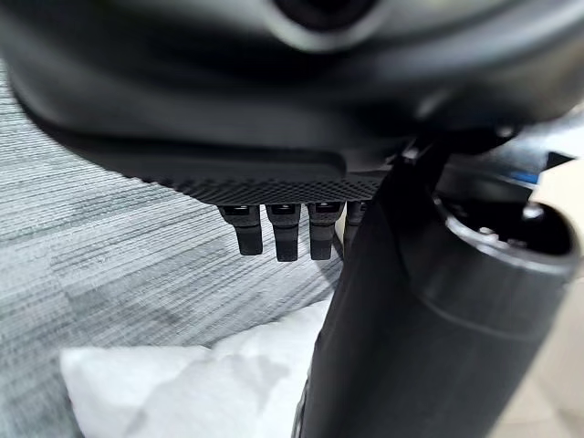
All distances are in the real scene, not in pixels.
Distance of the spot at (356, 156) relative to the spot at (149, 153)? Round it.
About 2 inches
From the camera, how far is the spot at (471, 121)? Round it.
About 2 inches
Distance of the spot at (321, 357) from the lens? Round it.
About 3 inches
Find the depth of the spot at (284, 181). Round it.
About 3 inches
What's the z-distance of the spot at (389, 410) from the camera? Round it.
About 3 inches
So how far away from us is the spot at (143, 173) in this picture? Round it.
About 3 inches
